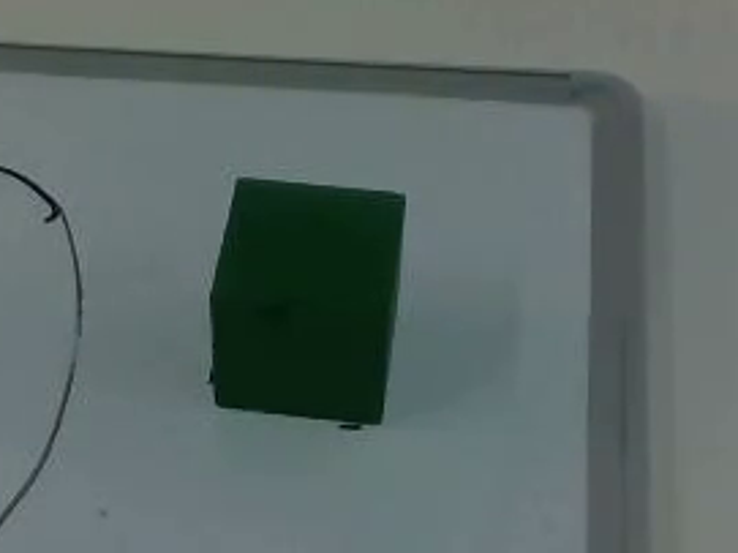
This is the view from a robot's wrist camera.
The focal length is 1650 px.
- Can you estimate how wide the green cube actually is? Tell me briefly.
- From the image, the width of the green cube is estimated at 4.9 centimeters.
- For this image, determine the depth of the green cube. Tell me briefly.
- In this image, the depth of the green cube is roughly 44.5 centimeters.
